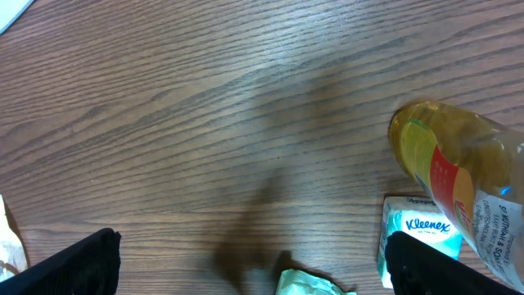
[request] Would you say the bottle located at x=459, y=152 is less than 200 mm from the gripper's fingertips? (Y/N)
[reply] Y.
[request] What lateral and vertical jog brings the TCP onto the line toward the white printed label located at x=497, y=220?
[reply] 82 mm right, 10 mm up.
